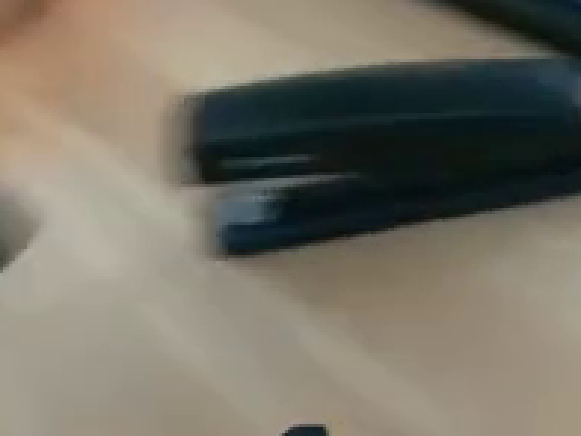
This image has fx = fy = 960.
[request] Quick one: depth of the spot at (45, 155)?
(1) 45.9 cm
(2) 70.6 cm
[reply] 1
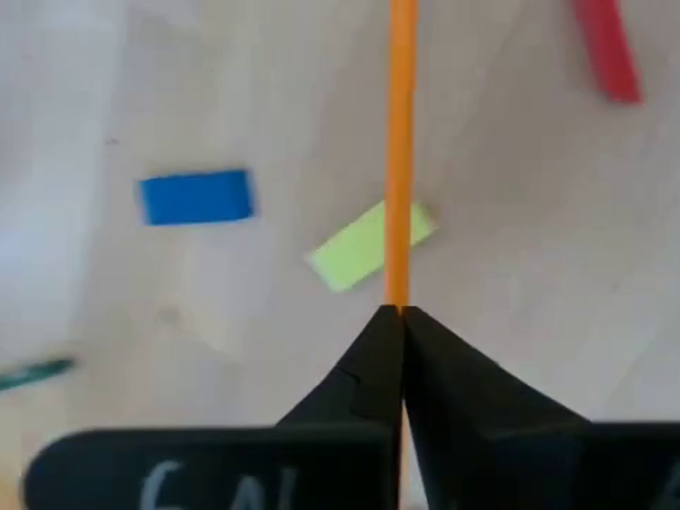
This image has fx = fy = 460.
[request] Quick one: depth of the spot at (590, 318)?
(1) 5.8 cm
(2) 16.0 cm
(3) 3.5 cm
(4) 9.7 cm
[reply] 2
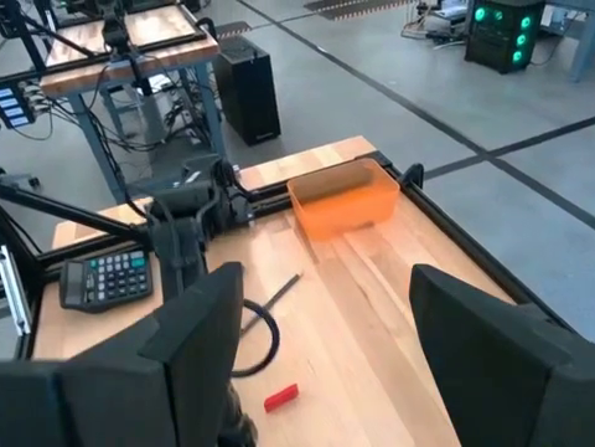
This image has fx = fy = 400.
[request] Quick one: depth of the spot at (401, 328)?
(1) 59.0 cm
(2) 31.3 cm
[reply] 1
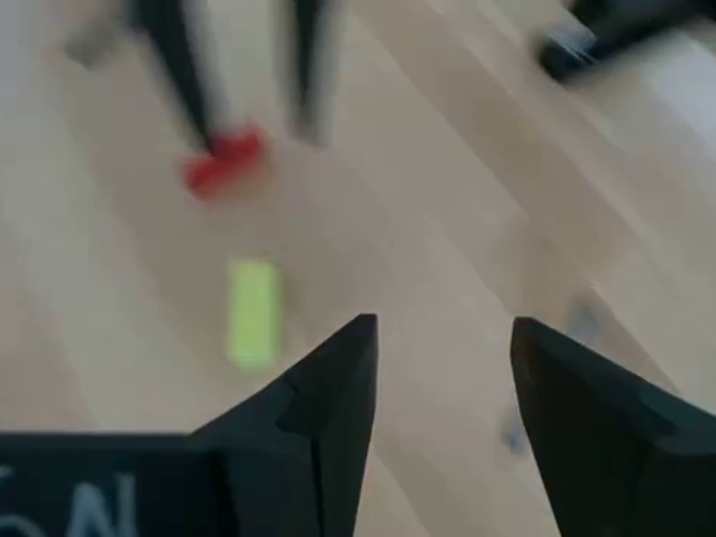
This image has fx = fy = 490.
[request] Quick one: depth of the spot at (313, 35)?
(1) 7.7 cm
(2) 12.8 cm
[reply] 2
